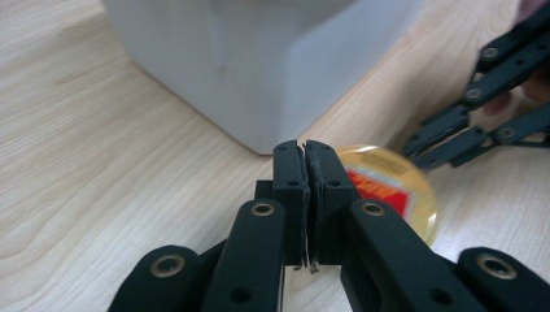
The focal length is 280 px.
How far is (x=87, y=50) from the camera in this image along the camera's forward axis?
237 millimetres

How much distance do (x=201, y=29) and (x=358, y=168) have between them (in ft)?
0.331

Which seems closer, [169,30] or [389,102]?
[169,30]

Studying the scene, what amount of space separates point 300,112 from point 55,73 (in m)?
0.200

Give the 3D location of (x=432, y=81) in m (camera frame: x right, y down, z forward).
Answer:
(0.137, -0.064, 0.240)

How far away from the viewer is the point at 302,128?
0.610 ft

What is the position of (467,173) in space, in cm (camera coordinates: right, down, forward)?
(13.1, 1.2, 18.8)

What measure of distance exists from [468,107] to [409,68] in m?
0.094

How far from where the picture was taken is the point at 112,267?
14.5 cm

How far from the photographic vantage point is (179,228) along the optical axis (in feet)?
0.520

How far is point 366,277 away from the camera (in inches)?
2.62

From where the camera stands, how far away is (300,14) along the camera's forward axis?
102 millimetres

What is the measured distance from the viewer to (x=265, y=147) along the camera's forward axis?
17.2cm

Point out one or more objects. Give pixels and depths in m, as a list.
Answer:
- tin (389, 189): 0.138 m
- white box (260, 64): 0.115 m

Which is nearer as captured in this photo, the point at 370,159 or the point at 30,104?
the point at 370,159

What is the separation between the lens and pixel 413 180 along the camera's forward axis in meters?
0.139

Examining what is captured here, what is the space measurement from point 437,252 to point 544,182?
10.1 cm

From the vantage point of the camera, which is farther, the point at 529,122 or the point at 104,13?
the point at 104,13
